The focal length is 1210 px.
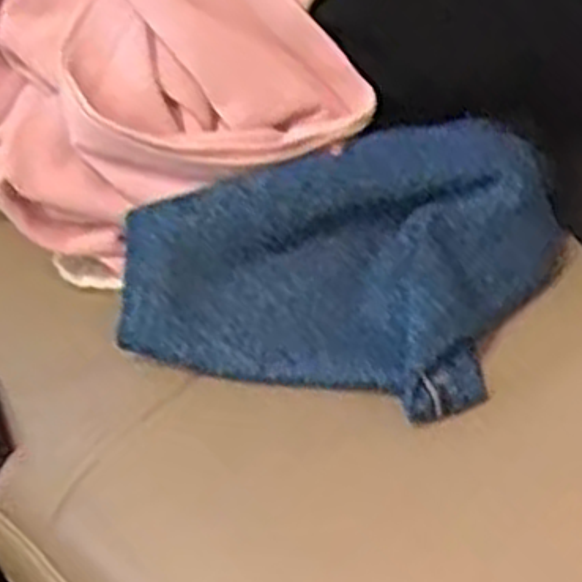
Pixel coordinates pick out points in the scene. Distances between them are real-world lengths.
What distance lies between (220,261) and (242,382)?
56 millimetres

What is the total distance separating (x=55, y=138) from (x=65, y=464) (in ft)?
0.514

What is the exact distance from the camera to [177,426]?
54.8 centimetres

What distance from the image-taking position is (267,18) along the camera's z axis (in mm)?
600

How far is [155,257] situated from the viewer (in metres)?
0.568

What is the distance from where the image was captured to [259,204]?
563mm

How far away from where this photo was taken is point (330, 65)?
1.965 ft

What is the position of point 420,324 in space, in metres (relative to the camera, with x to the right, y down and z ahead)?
(0.057, 0.014, 0.527)

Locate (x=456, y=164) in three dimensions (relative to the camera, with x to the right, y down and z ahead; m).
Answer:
(0.077, -0.058, 0.561)

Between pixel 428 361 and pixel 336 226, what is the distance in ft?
0.257

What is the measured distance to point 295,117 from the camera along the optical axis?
600mm

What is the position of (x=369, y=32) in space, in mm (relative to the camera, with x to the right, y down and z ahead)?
(40, -126, 605)

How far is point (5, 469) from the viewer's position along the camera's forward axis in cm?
55.1

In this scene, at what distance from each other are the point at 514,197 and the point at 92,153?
7.78 inches

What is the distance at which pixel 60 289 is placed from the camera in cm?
63.2

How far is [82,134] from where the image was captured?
57.6 centimetres

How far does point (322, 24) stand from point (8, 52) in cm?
15.9

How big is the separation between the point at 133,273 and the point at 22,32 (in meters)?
0.142
